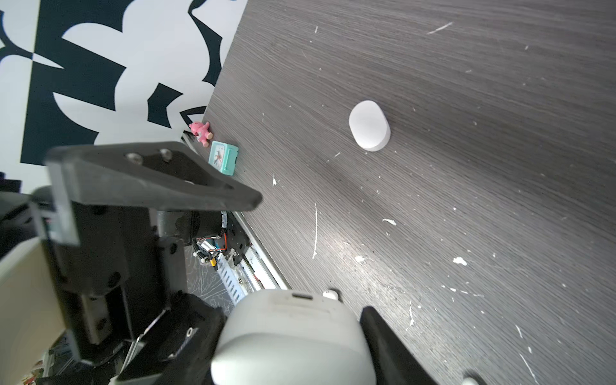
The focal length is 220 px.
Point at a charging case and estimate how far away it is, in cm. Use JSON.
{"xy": [289, 333], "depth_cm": 6.8}
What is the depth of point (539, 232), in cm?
18.6
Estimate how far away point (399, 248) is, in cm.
25.5
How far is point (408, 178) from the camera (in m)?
0.254
